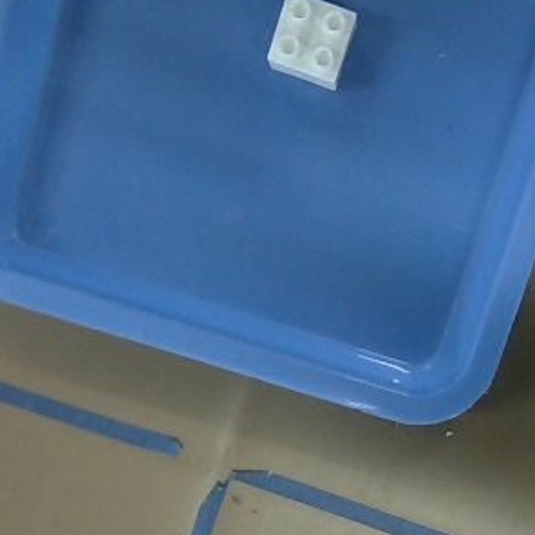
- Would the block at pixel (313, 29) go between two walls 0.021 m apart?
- no
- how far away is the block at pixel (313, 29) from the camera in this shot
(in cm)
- around 37.5 cm
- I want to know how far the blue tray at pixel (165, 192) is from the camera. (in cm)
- around 40.3 cm
